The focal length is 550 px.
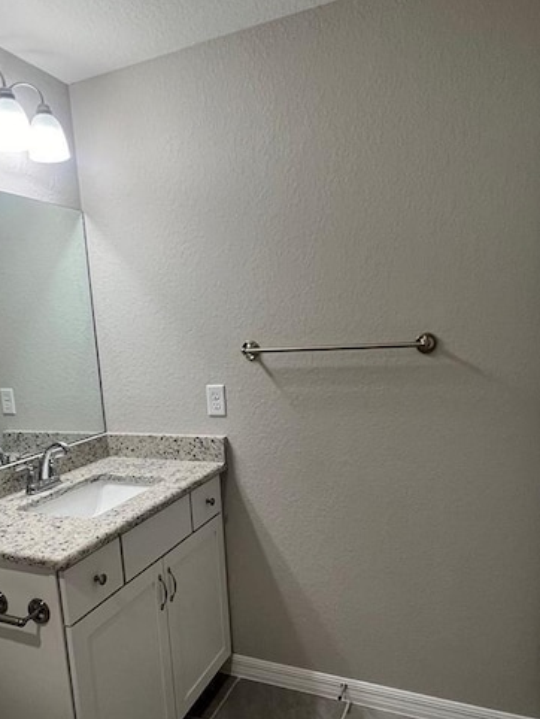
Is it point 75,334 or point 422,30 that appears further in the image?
point 75,334

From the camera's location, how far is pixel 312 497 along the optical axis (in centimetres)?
191

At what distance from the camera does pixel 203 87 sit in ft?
6.39

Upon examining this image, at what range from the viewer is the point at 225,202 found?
1.94m

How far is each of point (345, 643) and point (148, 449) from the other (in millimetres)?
1027

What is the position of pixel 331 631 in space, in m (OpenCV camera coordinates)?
(0.22, 1.00, 1.92)

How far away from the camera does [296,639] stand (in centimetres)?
197

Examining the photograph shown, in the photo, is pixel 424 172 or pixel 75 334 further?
pixel 75 334

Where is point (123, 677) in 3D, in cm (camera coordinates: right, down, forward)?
(-40, 87, 137)

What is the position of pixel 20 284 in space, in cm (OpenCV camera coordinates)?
(-87, -25, 188)

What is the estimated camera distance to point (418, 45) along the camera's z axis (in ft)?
5.71

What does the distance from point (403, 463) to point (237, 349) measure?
0.68m

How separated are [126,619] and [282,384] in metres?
0.92

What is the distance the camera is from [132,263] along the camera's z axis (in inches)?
81.8

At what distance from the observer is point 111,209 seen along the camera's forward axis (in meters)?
2.09

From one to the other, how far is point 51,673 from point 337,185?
1.61 metres

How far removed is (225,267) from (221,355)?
305 millimetres

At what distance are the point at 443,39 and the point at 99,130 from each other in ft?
3.84

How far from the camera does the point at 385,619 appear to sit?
6.09 ft

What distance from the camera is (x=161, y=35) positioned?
1866 millimetres
